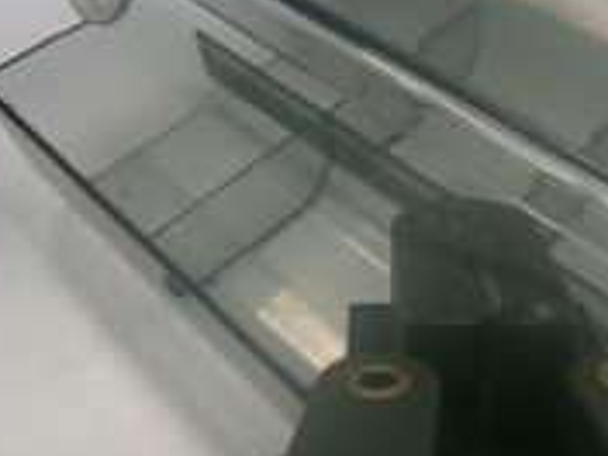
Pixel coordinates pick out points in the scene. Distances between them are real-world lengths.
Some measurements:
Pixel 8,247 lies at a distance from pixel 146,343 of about 5.9 cm.
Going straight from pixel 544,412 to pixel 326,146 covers 14.0 cm.
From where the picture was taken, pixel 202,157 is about 23.3 cm away.
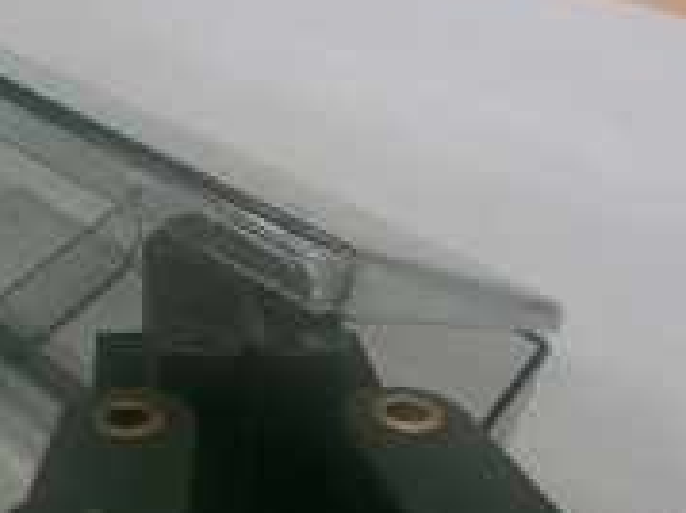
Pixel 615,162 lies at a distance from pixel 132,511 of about 26.7 cm.
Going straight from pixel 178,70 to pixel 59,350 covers 14.6 cm.
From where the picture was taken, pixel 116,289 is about 24.3 cm away.
